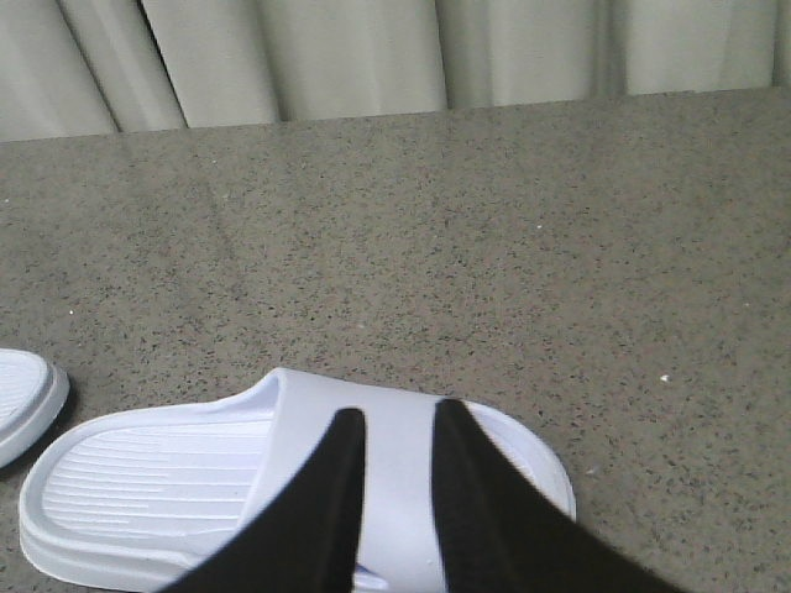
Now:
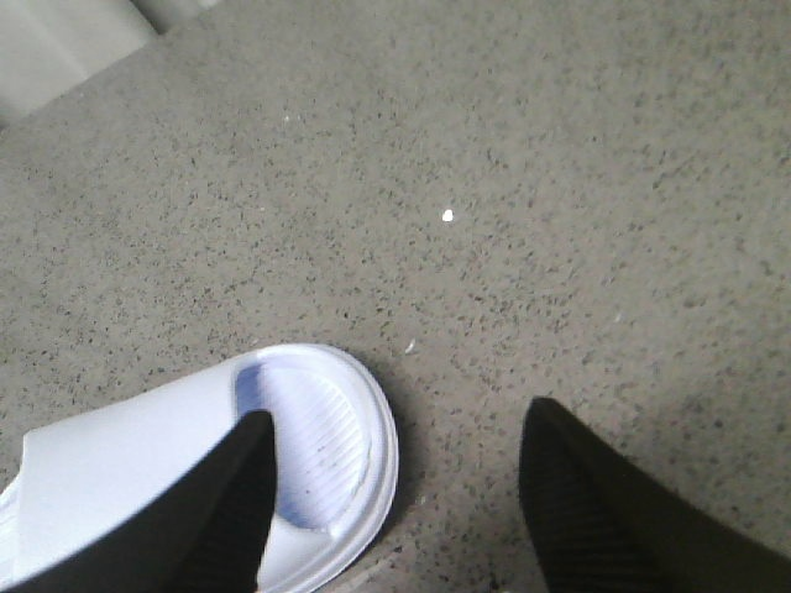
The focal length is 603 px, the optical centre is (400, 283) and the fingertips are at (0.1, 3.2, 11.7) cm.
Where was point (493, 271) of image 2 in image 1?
[693, 447]
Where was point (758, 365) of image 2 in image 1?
out of view
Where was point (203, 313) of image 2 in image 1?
[414, 345]
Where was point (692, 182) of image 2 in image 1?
out of view
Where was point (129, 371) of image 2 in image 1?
[336, 359]
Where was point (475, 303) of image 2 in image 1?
[667, 465]
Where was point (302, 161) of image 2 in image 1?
[542, 267]
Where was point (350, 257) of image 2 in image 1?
[561, 367]
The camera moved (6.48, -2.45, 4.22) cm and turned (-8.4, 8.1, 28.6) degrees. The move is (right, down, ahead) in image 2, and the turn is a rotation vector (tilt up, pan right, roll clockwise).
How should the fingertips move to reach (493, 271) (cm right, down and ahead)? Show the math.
Same point in image 1: (693, 447)
Lens distortion: small
Without the rotation = (693, 447) rotated by (8.4, -8.1, -28.6) degrees = (612, 224)
Parallax in x = 612 - 493 = 119 px
Pixels from centre = 612 - 400 = 212 px
Depth = (focal length * move right - pixels from centre * move ahead) / parallax = (603 * 6.48 - 212 * 4.22) / 119 = (3907.44 - 894.64) / 119 = 3012.8 / 119 = 25.3 cm
Right of the camera = (x - centre x) * depth / focal length = (493 - 400) * 25.3 / 603 = 3.9 cm
Down from the camera = (y - centre y) * depth / focal length = (271 - 283) * 25.3 / 603 = -0.5 cm
From the fingertips = (right, down, depth) - fingertips = (3.9, -0.5, 25.3) - (0.1, 3.2, 11.7) = (3.8, -3.7, 13.6) cm
Is that point where the fingertips would close? no
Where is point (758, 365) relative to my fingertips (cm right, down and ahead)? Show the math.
Same point in image 1: out of view, so can't triangulate
Depth by eye ~ 20.3 cm
Right of the camera ~ 11.9 cm
Down from the camera ~ 2.7 cm
From the fingertips = (right, down, depth) - fingertips = (11.9, 2.7, 20.3) - (0.1, 3.2, 11.7) = (11.8, -0.5, 8.6) cm
Is that point where the fingertips would close? no
